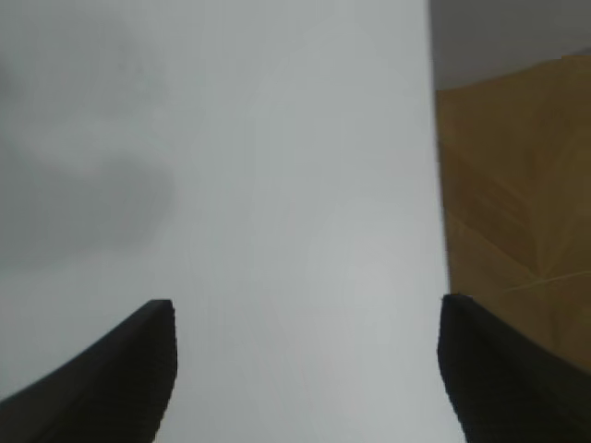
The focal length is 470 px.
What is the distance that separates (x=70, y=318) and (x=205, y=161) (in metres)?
0.157

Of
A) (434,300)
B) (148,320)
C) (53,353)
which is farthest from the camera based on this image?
(434,300)

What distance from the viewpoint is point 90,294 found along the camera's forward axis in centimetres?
36.2

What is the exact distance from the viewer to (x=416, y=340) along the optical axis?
399 mm

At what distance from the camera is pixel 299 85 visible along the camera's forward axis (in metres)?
0.401

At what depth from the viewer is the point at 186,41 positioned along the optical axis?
1.274ft

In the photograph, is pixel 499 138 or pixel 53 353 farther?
pixel 499 138

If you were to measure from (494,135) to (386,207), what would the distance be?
33.53 inches

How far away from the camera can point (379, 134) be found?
409mm

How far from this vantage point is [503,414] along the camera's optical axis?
0.089 m

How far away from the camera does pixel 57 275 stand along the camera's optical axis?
0.359 meters

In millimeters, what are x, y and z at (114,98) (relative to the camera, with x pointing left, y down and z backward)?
(145, -89, -376)

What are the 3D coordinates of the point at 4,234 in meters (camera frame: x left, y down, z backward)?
(0.219, 0.018, -0.355)

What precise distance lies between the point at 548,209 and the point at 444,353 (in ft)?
3.784

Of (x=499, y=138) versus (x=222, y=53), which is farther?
(x=499, y=138)

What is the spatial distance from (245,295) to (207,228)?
62 millimetres

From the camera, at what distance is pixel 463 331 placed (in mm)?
106

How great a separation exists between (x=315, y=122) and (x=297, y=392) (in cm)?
22.2

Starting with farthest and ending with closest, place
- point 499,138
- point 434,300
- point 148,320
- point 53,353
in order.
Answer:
point 499,138
point 434,300
point 53,353
point 148,320

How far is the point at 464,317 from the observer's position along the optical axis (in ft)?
0.345

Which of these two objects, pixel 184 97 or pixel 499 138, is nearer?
pixel 184 97

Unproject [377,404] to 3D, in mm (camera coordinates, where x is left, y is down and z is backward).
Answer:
(-64, 159, -390)

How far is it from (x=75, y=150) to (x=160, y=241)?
0.095m
